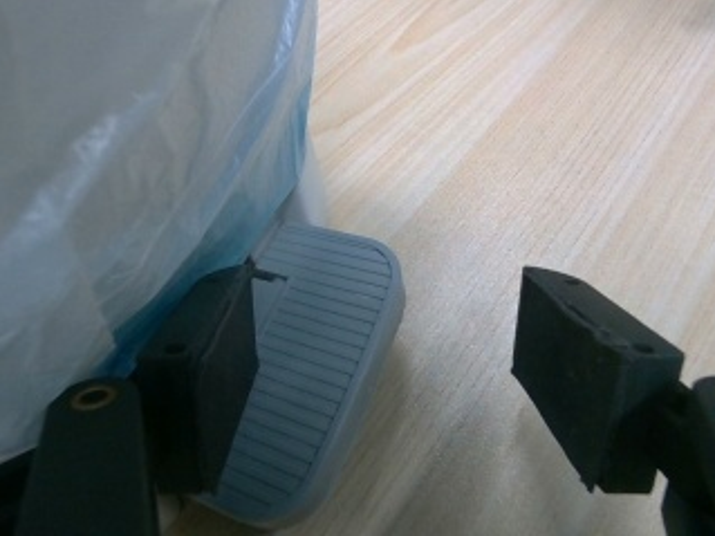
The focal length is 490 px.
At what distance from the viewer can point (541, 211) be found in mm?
155

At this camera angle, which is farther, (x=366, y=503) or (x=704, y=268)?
(x=704, y=268)

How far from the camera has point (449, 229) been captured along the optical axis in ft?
0.513

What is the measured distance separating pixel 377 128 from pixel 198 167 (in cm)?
12.7

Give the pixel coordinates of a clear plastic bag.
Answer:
[66, 176]

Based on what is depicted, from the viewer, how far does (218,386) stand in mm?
73

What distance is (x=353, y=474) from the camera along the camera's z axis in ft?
0.386

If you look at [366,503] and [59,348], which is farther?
[366,503]

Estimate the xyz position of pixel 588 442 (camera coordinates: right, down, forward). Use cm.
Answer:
(3.4, 2.6, 7.3)

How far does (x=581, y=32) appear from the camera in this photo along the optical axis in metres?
0.207

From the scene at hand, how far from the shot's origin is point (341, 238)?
0.111 m

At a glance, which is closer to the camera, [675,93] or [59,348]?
[59,348]

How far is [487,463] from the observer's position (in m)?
0.115

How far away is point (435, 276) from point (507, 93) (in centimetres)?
9.2

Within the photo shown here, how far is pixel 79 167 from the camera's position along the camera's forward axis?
6.6 centimetres

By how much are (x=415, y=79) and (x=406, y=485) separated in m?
0.161

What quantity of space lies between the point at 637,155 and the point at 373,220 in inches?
3.57

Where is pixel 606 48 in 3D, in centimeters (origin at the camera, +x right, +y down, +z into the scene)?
(10.2, -9.0, 19.9)
